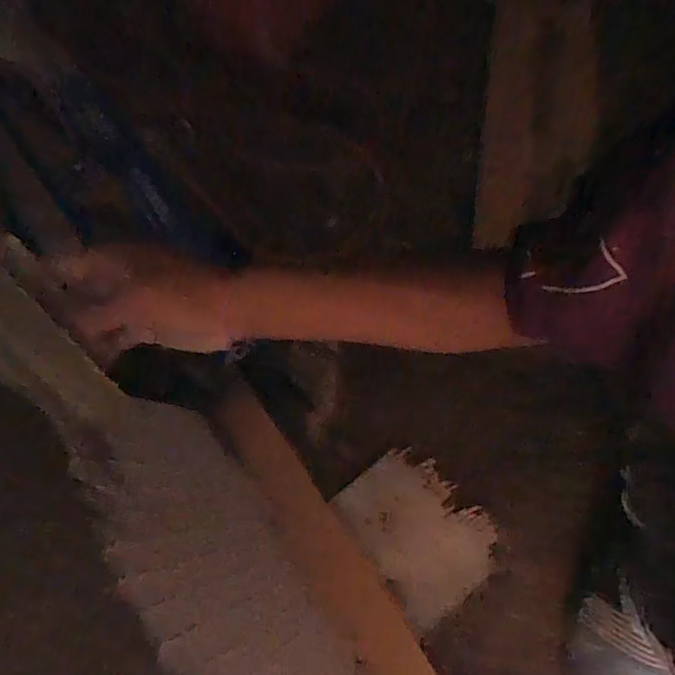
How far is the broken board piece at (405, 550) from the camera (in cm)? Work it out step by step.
Edges: (365, 470), (469, 594)
Real size ≈ 18.0 cm
Size in pixels = √((469 - 365)² + (594 - 470)²) = 162 px
Focal length ≈ 520 px
Depth = focal length × real size / size in pixels = 520 × 18.0 / 162 = 57.8 cm
